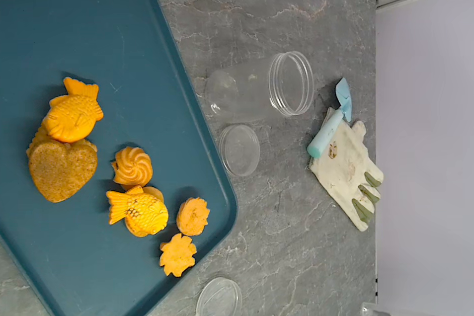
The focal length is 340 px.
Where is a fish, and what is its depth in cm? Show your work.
Position in the image: (75, 112)
Edges: (65, 142), (85, 83)
Apparent size = √((85 − 65)² + (142 − 83)²) = 62 px
True size ≈ 5.4 cm
Depth = focal length × true size / apparent size = 340 × 5.4 / 62 = 29.6 cm
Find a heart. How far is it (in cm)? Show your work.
Position in the image: (62, 164)
Edges: (61, 200), (63, 143)
Apparent size = √((63 − 61)² + (200 − 143)²) = 57 px
True size ≈ 4.6 cm
Depth = focal length × true size / apparent size = 340 × 4.6 / 57 = 27.4 cm
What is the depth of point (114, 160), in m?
0.323
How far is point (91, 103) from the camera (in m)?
0.292
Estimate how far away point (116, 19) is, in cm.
32.6
